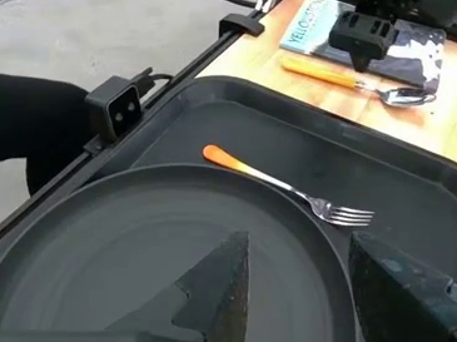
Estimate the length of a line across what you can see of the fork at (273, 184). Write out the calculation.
Real span ≈ 17.0 cm
Edges: (204, 155), (368, 224)
Span in the image = √((368 - 204)² + (224 - 155)²) = 178 px
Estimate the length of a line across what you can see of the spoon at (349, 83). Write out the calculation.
Real span ≈ 18.8 cm
Edges: (281, 67), (429, 102)
Span in the image = √((429 - 281)² + (102 - 67)²) = 152 px
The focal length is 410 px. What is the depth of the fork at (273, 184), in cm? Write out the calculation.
Depth = focal length · real span / span in the image = 410 · 17.0 / 178 = 39.2 cm
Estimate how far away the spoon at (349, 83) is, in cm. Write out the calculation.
Depth = focal length · real span / span in the image = 410 · 18.8 / 152 = 50.7 cm
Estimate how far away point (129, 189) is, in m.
0.346
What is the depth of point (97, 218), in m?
0.329
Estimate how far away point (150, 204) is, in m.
0.345
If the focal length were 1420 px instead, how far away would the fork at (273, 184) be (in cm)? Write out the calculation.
Depth = focal length · real span / span in the image = 1420 · 17.0 / 178 = 135.6 cm
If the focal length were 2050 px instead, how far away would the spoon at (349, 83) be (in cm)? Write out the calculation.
Depth = focal length · real span / span in the image = 2050 · 18.8 / 152 = 253.6 cm
